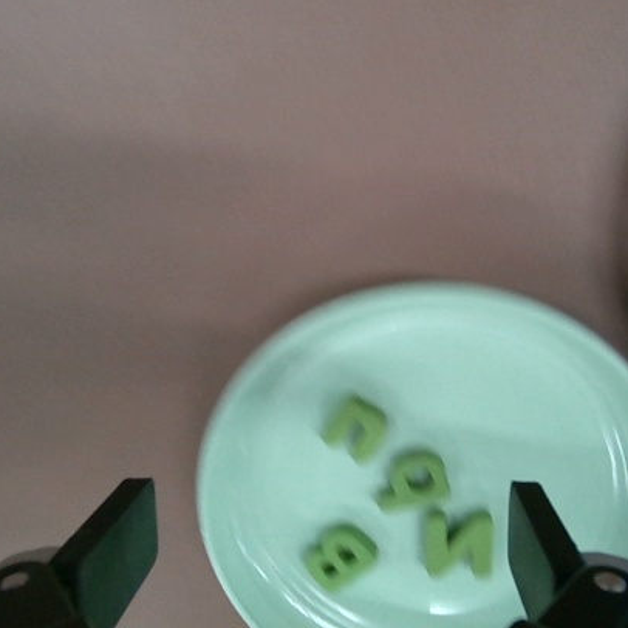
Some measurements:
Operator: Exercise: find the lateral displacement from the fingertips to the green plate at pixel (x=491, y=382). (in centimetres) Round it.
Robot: 6 right
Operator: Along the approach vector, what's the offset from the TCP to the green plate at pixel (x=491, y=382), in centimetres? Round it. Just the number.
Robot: 9
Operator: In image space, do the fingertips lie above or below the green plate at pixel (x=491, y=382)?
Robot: below
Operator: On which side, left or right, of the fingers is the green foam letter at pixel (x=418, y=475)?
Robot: right
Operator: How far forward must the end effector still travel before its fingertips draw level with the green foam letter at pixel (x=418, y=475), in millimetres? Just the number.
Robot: 95
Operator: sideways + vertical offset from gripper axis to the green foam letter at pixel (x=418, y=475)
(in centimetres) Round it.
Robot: 3 right, 3 down
